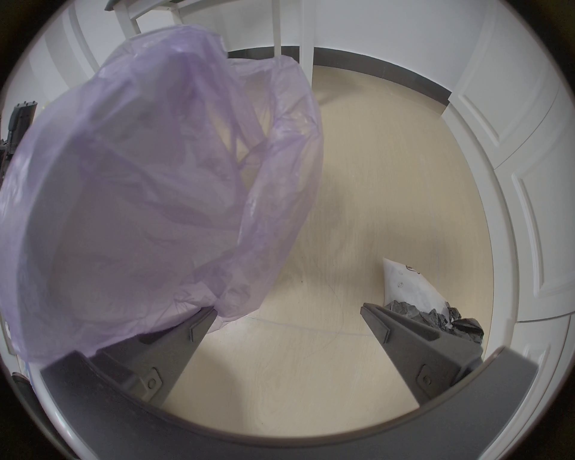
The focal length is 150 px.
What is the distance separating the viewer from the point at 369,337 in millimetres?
194

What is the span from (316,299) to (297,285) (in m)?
0.035

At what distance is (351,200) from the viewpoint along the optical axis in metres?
0.269

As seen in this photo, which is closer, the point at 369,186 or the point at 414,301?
the point at 414,301

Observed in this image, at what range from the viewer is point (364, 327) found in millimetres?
200

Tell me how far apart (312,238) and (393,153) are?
29.9 cm

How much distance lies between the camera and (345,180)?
0.932 feet

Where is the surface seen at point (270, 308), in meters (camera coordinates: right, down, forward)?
(-0.025, 0.116, 0.218)

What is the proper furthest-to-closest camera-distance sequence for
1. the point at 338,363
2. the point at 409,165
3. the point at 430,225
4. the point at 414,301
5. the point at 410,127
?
the point at 410,127 > the point at 409,165 > the point at 430,225 > the point at 338,363 > the point at 414,301

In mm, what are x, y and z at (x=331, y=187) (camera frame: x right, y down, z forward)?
(83, -81, 280)

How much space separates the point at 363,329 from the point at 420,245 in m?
0.185

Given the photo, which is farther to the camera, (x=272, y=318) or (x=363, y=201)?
(x=363, y=201)

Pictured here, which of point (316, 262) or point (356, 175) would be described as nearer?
point (316, 262)

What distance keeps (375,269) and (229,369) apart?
0.285 meters

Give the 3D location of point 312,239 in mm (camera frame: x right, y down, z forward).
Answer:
(40, 15, 249)

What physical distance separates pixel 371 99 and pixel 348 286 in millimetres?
597

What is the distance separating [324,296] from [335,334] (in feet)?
0.205

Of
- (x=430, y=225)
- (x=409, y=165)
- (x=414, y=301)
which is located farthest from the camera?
(x=409, y=165)

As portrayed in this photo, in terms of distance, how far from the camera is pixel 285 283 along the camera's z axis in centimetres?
22.9

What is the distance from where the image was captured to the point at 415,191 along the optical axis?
0.272m

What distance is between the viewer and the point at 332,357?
0.188 m

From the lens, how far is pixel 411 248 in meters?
0.235

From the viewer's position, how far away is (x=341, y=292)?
0.220m
